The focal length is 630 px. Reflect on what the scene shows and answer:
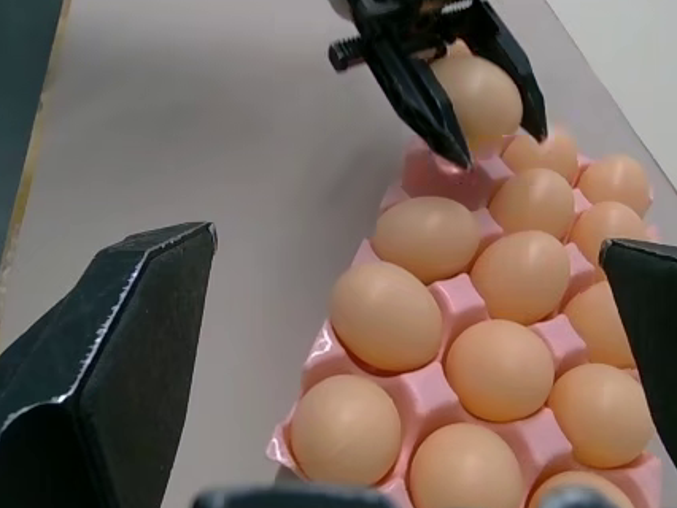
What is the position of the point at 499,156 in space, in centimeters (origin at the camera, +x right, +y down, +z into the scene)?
(8.9, -5.4, 33.9)

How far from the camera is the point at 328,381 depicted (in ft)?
0.760

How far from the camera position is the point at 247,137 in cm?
35.8

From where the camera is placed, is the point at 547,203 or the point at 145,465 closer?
the point at 145,465

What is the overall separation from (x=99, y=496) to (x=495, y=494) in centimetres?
17.0

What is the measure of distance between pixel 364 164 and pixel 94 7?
8.75 inches

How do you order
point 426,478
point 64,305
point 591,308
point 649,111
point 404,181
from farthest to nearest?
1. point 649,111
2. point 404,181
3. point 591,308
4. point 426,478
5. point 64,305

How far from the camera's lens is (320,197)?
338 mm

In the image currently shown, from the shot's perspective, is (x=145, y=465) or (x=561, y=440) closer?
(x=145, y=465)

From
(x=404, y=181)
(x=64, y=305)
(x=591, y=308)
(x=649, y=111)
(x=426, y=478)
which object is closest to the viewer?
(x=64, y=305)

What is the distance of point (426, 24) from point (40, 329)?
266mm

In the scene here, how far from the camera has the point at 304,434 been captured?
22.0 cm

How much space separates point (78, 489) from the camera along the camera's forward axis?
0.065m

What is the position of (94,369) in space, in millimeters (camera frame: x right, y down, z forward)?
(-23, 11, 62)

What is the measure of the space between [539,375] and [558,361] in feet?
0.081

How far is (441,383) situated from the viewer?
0.242 metres

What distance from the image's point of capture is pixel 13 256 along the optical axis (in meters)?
0.285

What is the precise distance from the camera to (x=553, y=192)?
302 mm

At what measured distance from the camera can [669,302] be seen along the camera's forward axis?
0.272ft

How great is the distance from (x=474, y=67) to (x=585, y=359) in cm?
13.9

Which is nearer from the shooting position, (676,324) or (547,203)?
(676,324)

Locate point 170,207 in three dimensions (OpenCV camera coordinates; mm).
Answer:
(-83, -24, 317)

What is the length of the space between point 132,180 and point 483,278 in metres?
0.182
